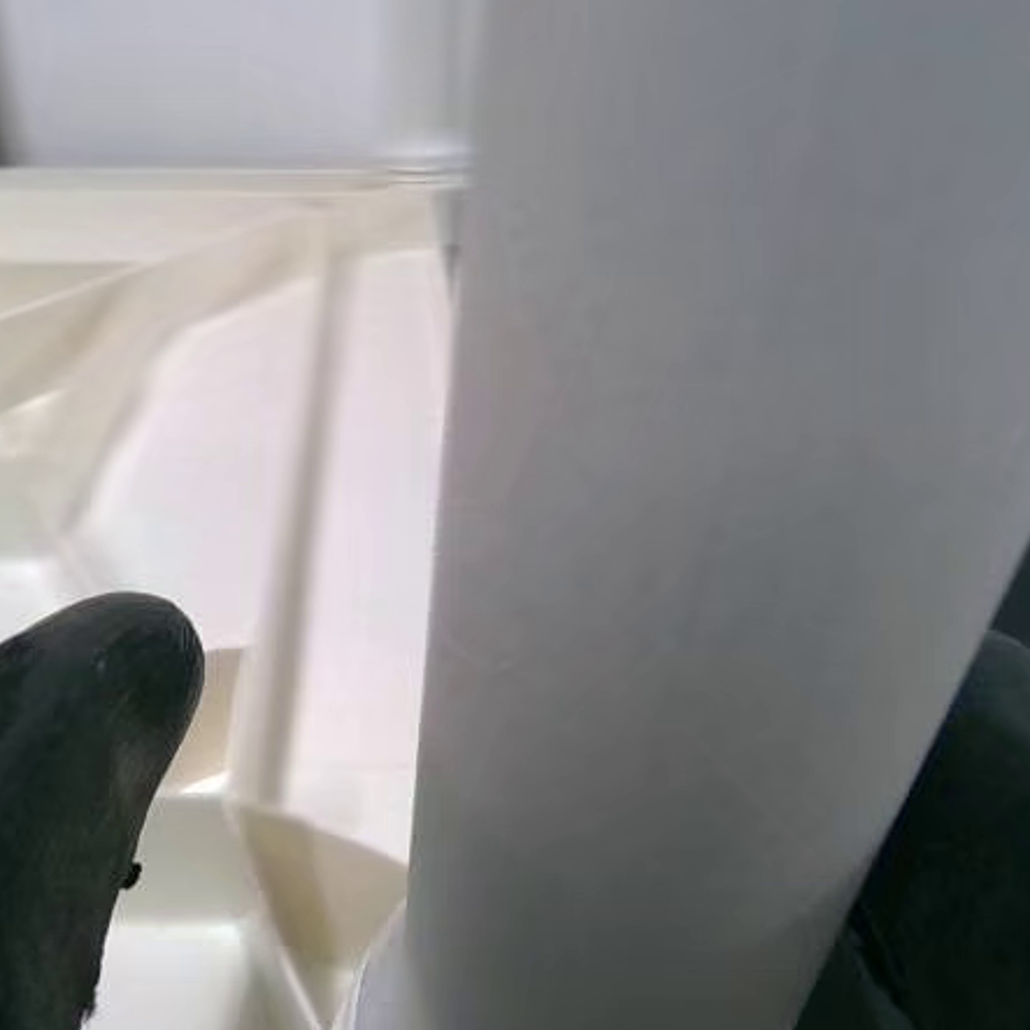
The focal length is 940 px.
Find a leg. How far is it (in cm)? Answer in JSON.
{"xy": [738, 512], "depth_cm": 5.1}
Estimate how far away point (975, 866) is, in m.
0.065
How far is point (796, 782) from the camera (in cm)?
5.8
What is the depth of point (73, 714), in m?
0.072
